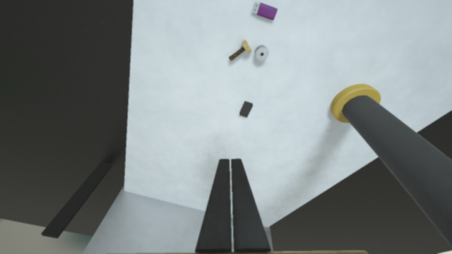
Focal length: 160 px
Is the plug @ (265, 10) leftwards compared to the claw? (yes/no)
No.

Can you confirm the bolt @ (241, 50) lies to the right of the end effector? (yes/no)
Yes.

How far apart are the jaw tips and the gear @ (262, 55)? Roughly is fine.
Approx. 11 inches.

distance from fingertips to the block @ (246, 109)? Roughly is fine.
Approx. 12 inches.

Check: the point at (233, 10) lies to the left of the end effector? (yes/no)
No.

